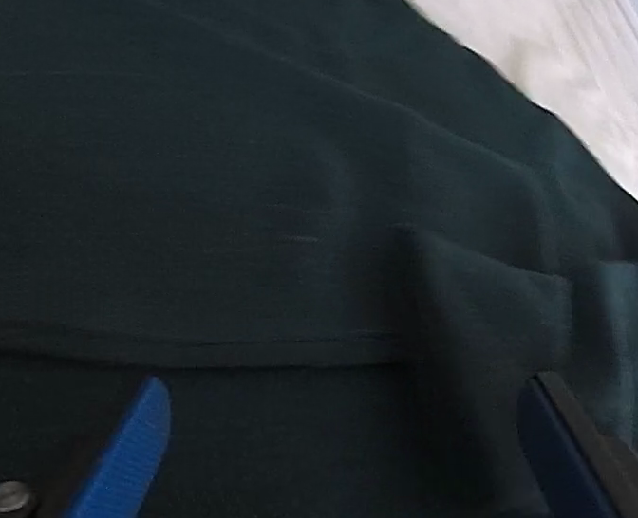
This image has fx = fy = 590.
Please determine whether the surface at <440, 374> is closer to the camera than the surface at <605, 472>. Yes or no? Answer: no
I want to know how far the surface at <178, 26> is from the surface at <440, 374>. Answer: 137 millimetres
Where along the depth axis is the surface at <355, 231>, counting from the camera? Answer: 186 millimetres
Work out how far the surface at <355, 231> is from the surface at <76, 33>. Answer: 105 millimetres
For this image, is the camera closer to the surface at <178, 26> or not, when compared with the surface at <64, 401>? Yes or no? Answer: no
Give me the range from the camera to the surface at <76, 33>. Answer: 144 millimetres
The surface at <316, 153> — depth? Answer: 187 millimetres
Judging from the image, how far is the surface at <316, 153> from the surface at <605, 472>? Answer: 135 millimetres
